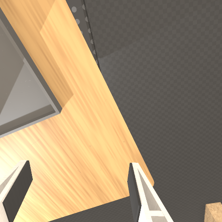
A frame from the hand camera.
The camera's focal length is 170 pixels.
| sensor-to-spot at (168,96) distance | 101.6 cm |
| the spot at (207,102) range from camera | 105.2 cm |
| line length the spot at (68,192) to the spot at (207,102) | 103.8 cm |
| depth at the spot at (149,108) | 104.5 cm |
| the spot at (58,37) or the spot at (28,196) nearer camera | the spot at (58,37) |
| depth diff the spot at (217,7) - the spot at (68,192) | 54.6 cm |
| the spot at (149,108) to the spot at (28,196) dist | 87.2 cm |
